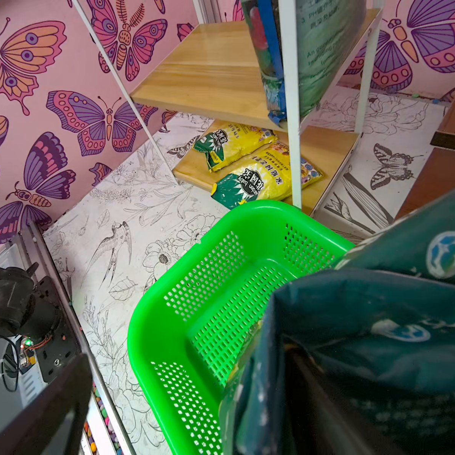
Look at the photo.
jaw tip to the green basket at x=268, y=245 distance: 31 cm
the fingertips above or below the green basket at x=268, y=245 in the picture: below
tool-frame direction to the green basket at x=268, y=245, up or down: down
